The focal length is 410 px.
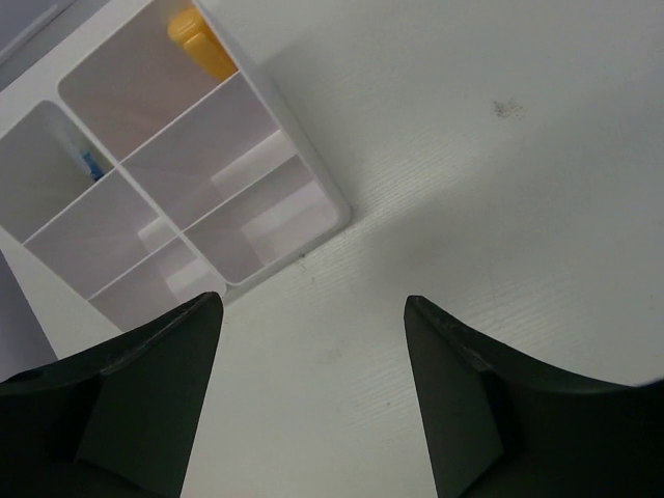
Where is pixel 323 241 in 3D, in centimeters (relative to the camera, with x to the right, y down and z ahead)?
(-0.4, -1.2, 34.0)

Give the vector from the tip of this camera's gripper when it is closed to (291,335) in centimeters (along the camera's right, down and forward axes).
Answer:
(-2.7, 5.3, 20.6)

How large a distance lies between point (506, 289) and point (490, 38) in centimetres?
18.7

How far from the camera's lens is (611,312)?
11.64 inches

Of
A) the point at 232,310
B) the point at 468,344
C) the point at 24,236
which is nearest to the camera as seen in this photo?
the point at 468,344

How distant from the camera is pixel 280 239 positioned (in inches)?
13.59

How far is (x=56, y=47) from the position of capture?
37.7 cm

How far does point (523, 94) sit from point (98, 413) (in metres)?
0.323

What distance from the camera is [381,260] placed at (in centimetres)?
33.0

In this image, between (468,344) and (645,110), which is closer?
(468,344)

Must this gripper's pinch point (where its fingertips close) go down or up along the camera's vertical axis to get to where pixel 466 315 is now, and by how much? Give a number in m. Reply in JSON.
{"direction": "down", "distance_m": 0.031}

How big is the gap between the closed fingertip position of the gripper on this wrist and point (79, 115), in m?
0.189

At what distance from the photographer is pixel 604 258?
0.293m

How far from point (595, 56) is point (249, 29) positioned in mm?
262

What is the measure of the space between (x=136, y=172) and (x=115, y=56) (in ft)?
0.215

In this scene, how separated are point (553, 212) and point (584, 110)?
74 mm

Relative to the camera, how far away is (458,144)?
1.009 ft

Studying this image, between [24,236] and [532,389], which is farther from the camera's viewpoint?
[24,236]

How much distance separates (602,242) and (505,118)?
114mm

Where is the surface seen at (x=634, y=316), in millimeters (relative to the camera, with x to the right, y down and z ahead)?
(224, 45, 293)

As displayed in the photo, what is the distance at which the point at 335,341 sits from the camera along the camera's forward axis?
0.347 meters

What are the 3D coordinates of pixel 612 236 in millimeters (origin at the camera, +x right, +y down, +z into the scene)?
(206, -14, 290)

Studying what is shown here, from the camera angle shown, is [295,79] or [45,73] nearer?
[295,79]

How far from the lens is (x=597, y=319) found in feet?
0.979

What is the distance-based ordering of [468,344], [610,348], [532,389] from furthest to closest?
[610,348] → [468,344] → [532,389]

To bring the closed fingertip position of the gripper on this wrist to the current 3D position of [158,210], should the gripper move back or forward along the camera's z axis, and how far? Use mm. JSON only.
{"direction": "forward", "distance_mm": 107}

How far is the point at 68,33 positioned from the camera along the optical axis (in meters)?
0.376
